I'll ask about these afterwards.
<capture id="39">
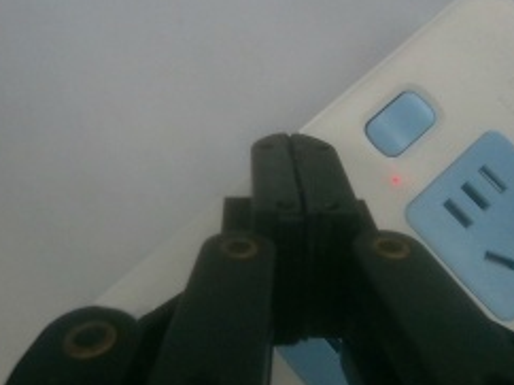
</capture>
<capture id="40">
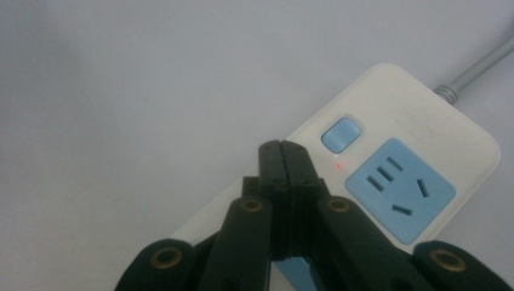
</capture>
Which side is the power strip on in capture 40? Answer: right
